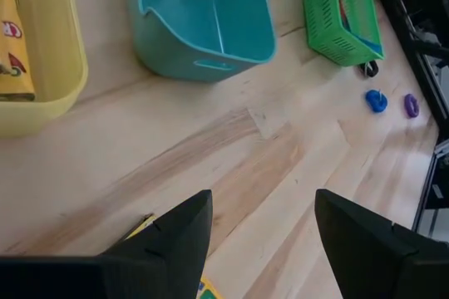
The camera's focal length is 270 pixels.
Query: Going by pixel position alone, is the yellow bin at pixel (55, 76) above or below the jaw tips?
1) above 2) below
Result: 1
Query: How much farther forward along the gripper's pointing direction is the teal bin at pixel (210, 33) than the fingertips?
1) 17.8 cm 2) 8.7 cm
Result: 1
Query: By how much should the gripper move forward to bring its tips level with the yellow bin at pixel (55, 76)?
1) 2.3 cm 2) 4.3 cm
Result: 2
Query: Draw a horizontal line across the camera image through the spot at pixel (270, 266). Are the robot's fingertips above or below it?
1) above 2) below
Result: 1
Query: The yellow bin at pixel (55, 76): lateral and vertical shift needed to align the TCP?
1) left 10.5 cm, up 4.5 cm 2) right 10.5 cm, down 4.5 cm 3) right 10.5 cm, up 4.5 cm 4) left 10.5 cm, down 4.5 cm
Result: 1
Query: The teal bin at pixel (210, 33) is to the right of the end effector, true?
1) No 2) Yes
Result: 1
